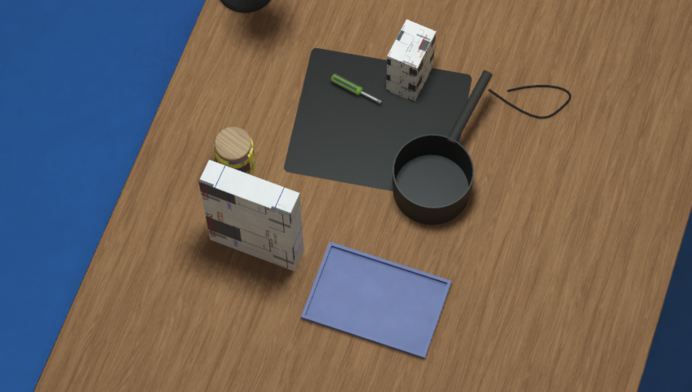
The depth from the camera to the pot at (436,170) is 3.73 metres.
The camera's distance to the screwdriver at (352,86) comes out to 3.79 metres.
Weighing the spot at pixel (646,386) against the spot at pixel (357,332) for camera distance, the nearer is the spot at pixel (357,332).
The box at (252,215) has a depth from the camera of 3.45 metres.
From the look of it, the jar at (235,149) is 3.62 metres from the camera.
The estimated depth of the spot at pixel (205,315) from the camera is 3.60 metres.
